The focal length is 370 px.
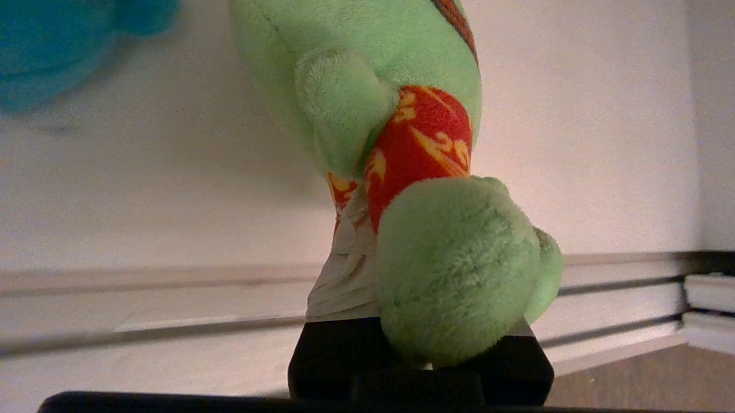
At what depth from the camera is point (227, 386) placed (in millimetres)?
213

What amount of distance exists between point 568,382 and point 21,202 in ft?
1.73

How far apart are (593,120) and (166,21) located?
0.38 m

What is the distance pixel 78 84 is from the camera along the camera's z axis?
0.18 meters

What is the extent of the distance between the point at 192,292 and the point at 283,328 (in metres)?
0.06

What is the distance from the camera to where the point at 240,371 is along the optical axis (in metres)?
0.22

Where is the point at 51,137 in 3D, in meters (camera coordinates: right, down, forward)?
(-0.153, -0.036, 0.178)

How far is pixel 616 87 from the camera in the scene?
403 mm

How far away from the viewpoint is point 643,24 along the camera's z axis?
17.21 inches

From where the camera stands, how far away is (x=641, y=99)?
422 mm

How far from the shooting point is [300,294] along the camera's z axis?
9.22 inches

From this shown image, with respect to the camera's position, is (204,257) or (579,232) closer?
(204,257)

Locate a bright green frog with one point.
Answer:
[368, 86]

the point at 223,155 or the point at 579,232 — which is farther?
the point at 579,232

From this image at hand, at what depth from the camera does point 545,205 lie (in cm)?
33.4

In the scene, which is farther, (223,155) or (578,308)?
(578,308)

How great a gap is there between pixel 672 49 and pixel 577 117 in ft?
0.74

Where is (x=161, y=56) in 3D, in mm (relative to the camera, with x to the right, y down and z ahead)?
(-112, -85, 200)
